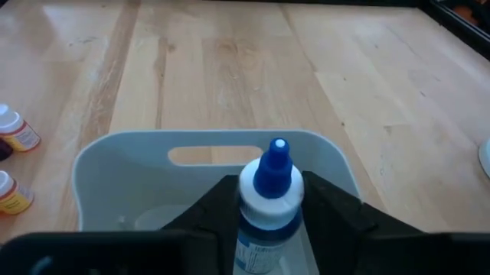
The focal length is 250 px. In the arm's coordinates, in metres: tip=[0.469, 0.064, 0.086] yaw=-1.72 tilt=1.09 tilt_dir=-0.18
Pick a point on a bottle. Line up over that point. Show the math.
Bottle: at (271, 189)
Spot straight below the gripper: (270, 182)
Error right in the picture ≈ -0.003 m
Error up in the picture ≈ -0.015 m
Picture right, in the arm's axes = (cos(yaw), sin(yaw)) = (cos(-1.72), sin(-1.72)) = (-0.149, -0.989)
Picture up, in the arm's axes = (-sin(yaw), cos(yaw)) = (0.989, -0.149)
Move = error right × picture right + error up × picture up = -0.003 × (-0.149, -0.989) + (-0.015) × (0.989, -0.149) = (-0.014, 0.005) m
Goal = tip + move = (0.469, 0.064) + (-0.014, 0.005) = (0.455, 0.069) m
Distance to move = √((-0.014)² + 0.005²) = 0.015 m
Lined up to begin with (within 0.02 m)? 0.015 < 0.02, so yes
